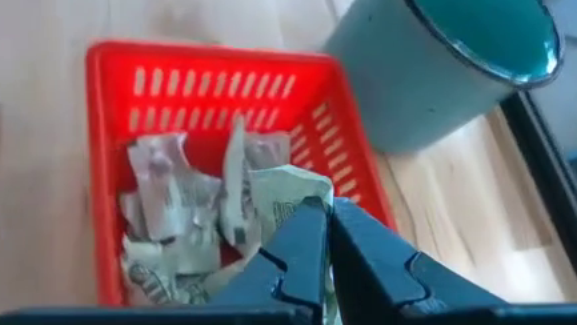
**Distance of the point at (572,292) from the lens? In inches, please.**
about 11.4 inches

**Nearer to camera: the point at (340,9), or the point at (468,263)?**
the point at (468,263)

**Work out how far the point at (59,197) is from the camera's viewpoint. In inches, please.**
about 7.4 inches

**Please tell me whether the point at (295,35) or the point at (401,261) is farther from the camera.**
the point at (295,35)

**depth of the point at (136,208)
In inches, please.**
about 7.0 inches

